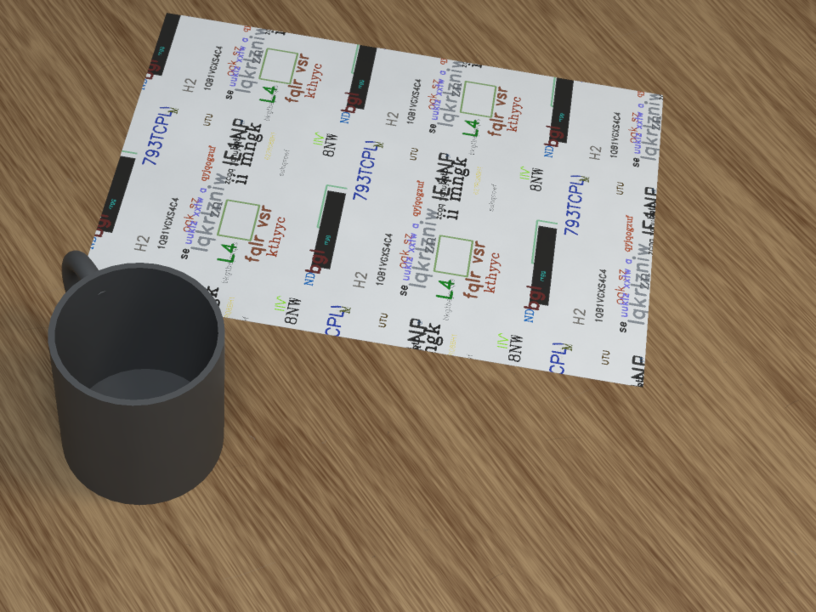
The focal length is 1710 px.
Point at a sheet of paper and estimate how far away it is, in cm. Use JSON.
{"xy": [393, 197], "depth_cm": 94.3}
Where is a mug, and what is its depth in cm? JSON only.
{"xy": [138, 357], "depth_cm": 84.8}
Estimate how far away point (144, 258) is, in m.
0.903
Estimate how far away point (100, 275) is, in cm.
78.6
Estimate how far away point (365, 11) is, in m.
1.027
